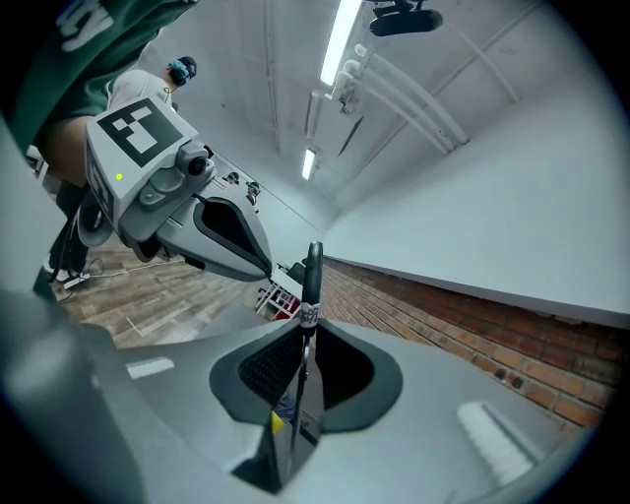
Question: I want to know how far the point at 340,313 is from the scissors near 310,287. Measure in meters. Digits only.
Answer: 1.418

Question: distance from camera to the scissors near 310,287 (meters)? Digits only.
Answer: 0.096

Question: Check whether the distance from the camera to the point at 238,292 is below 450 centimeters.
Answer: yes

